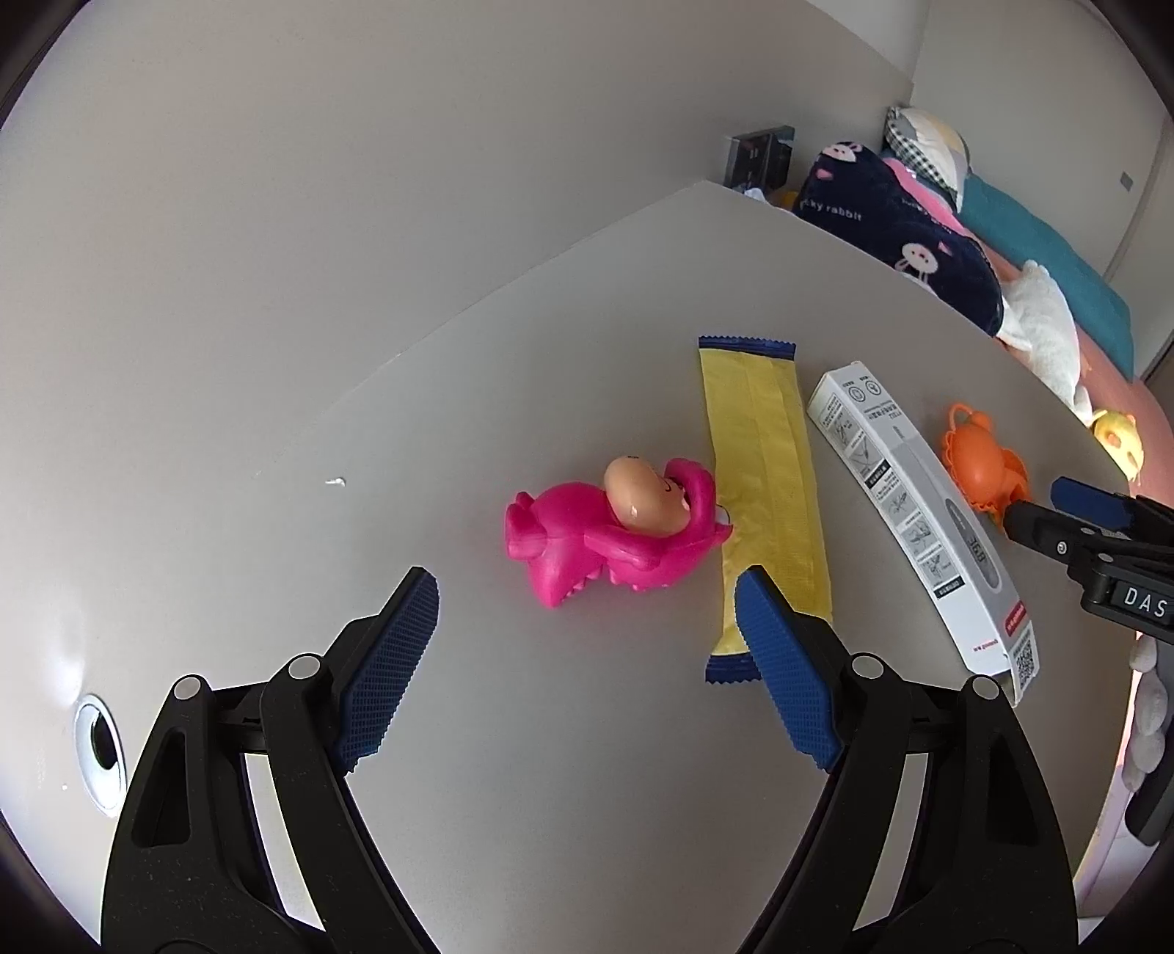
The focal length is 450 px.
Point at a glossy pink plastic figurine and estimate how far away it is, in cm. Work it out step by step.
Location: (646, 528)
Edges: (527, 562), (715, 496)
Span in the image = √((715 − 527)² + (562 − 496)²) = 199 px
Actual span ≈ 5.8 cm
Distance from the camera = focal length × actual span / span in the image = 450 × 5.8 / 199 = 13.1 cm
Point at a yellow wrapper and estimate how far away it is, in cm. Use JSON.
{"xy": [764, 472], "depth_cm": 15.6}
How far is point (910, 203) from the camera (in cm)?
37.3
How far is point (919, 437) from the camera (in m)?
0.154
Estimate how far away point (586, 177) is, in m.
0.233
